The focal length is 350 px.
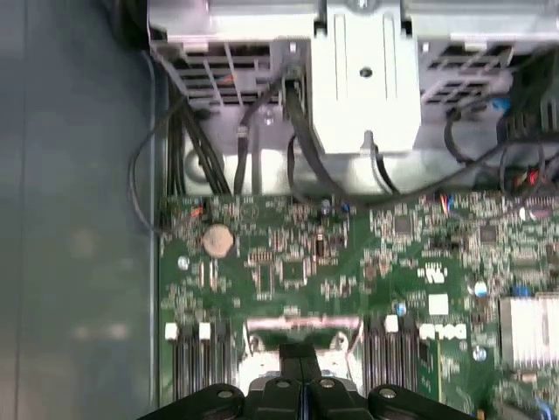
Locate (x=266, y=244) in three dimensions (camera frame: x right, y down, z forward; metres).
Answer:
(-0.007, 0.020, 0.230)

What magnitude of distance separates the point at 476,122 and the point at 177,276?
238 mm

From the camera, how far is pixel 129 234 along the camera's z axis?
0.190m

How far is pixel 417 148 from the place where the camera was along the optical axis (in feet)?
0.812

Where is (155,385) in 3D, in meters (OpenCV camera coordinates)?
(-0.078, 0.110, 0.220)

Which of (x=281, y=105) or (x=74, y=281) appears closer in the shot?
(x=74, y=281)

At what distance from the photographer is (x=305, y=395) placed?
0.356 ft

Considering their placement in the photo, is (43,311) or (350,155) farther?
(350,155)

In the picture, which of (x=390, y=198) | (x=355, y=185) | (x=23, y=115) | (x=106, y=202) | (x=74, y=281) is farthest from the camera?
(x=355, y=185)

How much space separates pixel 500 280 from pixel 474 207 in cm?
5.1

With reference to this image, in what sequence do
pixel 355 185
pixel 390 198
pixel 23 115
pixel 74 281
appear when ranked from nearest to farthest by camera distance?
pixel 23 115
pixel 74 281
pixel 390 198
pixel 355 185

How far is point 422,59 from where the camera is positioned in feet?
0.579

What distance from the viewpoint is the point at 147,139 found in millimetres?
202

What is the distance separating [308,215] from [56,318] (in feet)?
0.497

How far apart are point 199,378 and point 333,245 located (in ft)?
0.401

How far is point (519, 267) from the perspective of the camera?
0.757 ft

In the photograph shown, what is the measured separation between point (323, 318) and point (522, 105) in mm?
165

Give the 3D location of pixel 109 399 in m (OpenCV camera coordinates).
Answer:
(-0.080, 0.088, 0.163)

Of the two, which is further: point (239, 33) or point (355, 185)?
point (355, 185)

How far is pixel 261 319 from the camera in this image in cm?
22.7

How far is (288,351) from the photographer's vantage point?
147 mm

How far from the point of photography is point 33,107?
0.386 feet

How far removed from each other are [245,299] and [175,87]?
0.475 ft
